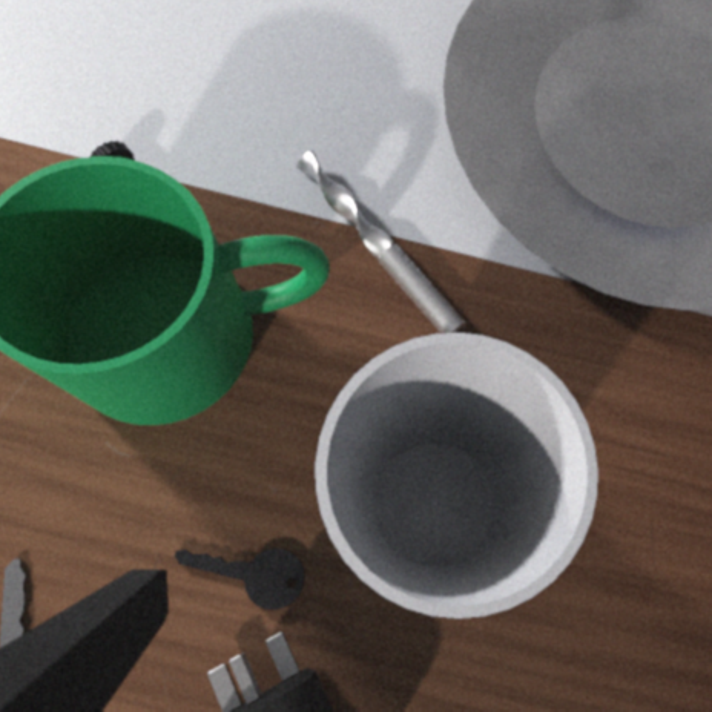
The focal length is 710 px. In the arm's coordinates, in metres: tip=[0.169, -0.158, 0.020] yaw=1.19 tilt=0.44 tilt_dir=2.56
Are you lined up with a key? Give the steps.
Key: pixel (257, 574)
Spot straight below the gripper: (424, 585)
Error right in the picture ≈ -0.061 m
Error up in the picture ≈ 0.004 m
Picture right, in the arm's axes = (cos(yaw), sin(yaw)) = (cos(1.19), sin(1.19)) = (0.372, 0.928)
Picture up, in the arm's axes = (-sin(yaw), cos(yaw)) = (-0.928, 0.372)
Move = error right × picture right + error up × picture up = -0.061 × (0.372, 0.928) + 0.004 × (-0.928, 0.372) = (-0.026, -0.055) m
New position = tip + move = (0.169, -0.158) + (-0.026, -0.055) = (0.143, -0.213) m
Distance to move = √((-0.026)² + (-0.055)²) = 0.061 m
Lined up (within 0.02 m)? 0.061 ≥ 0.02, so no
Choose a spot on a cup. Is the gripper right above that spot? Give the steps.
Cup: pixel (456, 474)
Spot straight below the gripper: (424, 585)
Error right in the picture ≈ 0.017 m
Error up in the picture ≈ 0.042 m
Picture right, in the arm's axes = (cos(yaw), sin(yaw)) = (cos(1.19), sin(1.19)) = (0.372, 0.928)
Picture up, in the arm's axes = (-sin(yaw), cos(yaw)) = (-0.928, 0.372)
Move = error right × picture right + error up × picture up = 0.017 × (0.372, 0.928) + 0.042 × (-0.928, 0.372) = (-0.033, 0.031) m
New position = tip + move = (0.169, -0.158) + (-0.033, 0.031) = (0.136, -0.127) m
Distance to move = √((-0.033)² + 0.031²) = 0.045 m
Lined up (within 0.02 m)? 0.045 ≥ 0.02, so no
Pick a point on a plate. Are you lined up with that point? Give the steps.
Plate: pixel (662, 132)
Spot straight below the gripper: (424, 585)
Error right in the picture ≈ 0.121 m
Error up in the picture ≈ 0.213 m
Picture right, in the arm's axes = (cos(yaw), sin(yaw)) = (cos(1.19), sin(1.19)) = (0.372, 0.928)
Picture up, in the arm's axes = (-sin(yaw), cos(yaw)) = (-0.928, 0.372)
Move = error right × picture right + error up × picture up = 0.121 × (0.372, 0.928) + 0.213 × (-0.928, 0.372) = (-0.153, 0.192) m
New position = tip + move = (0.169, -0.158) + (-0.153, 0.192) = (0.016, 0.034) m
Distance to move = √((-0.153)² + 0.192²) = 0.246 m
Lined up (within 0.02 m)? 0.246 ≥ 0.02, so no
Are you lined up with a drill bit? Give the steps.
Drill bit: pixel (385, 250)
Spot straight below the gripper: (424, 585)
Error right in the picture ≈ -0.015 m
Error up in the picture ≈ 0.139 m
Picture right, in the arm's axes = (cos(yaw), sin(yaw)) = (cos(1.19), sin(1.19)) = (0.372, 0.928)
Picture up, in the arm's axes = (-sin(yaw), cos(yaw)) = (-0.928, 0.372)
Move = error right × picture right + error up × picture up = -0.015 × (0.372, 0.928) + 0.139 × (-0.928, 0.372) = (-0.135, 0.038) m
New position = tip + move = (0.169, -0.158) + (-0.135, 0.038) = (0.034, -0.120) m
Distance to move = √((-0.135)² + 0.038²) = 0.140 m
Lined up (within 0.02 m)? 0.140 ≥ 0.02, so no
